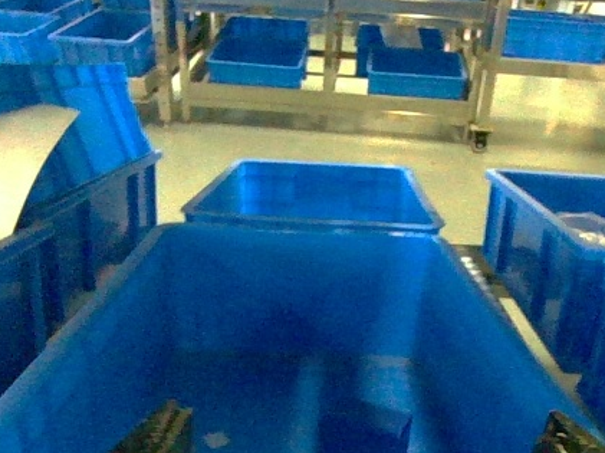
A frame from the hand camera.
pixel x=119, y=199 observed depth: 36.7 in
pixel x=115, y=358 depth value: 18.5 in
pixel x=385, y=381 z distance from camera: 25.3 in
pixel x=91, y=305 z-depth: 17.5 in
sensor-to-pixel x=15, y=121 distance: 25.7 in
Euclidean distance pixel x=119, y=199 to pixel x=15, y=121: 11.5 in
